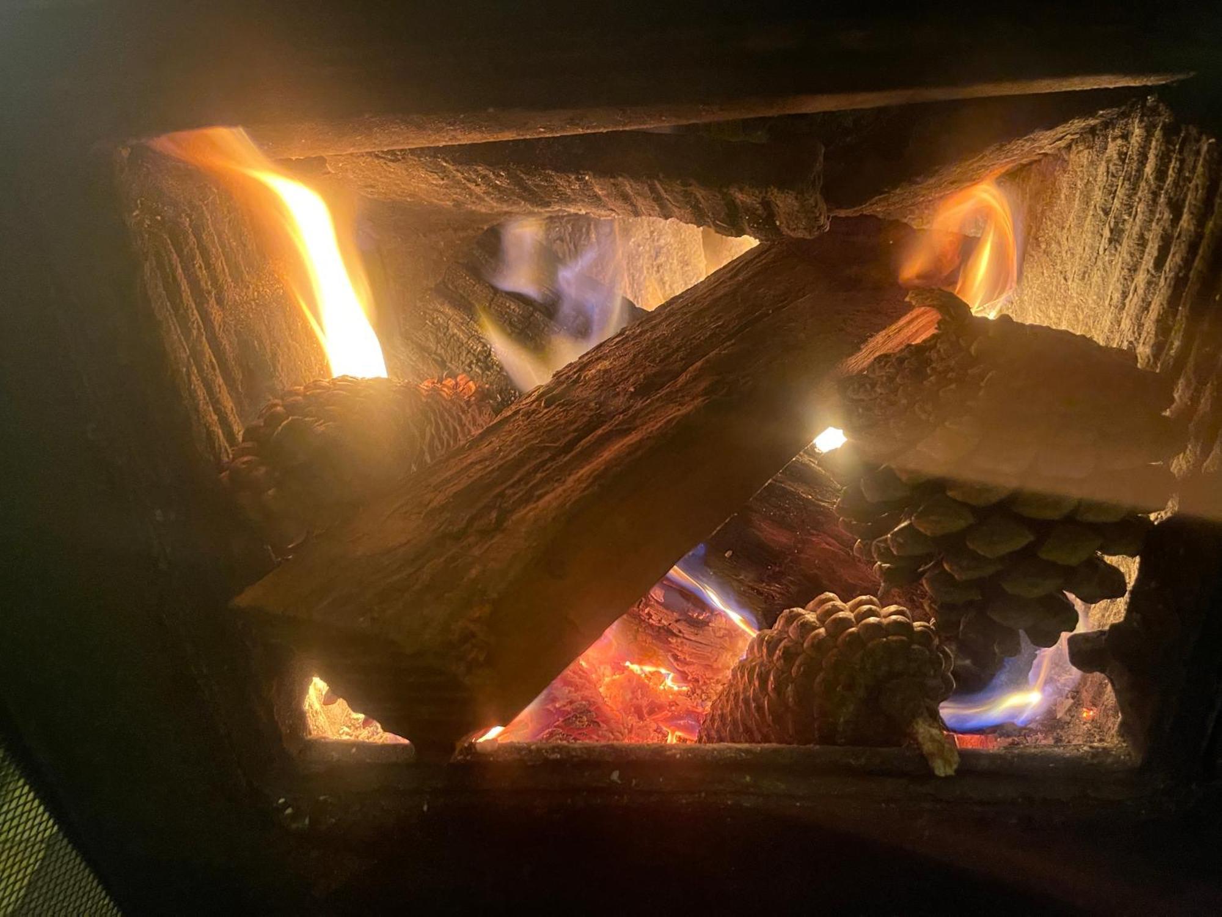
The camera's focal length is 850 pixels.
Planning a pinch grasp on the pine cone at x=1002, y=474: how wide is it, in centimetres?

I'd put it at 11.7cm.

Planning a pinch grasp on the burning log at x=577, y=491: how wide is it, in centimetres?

I'd put it at 8.3cm.

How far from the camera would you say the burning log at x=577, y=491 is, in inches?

Roughly 12.2in from the viewpoint.

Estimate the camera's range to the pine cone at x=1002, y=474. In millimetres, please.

I'd say 288mm.

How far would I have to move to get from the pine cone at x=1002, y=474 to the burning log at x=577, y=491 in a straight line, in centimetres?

I get 14.7cm.

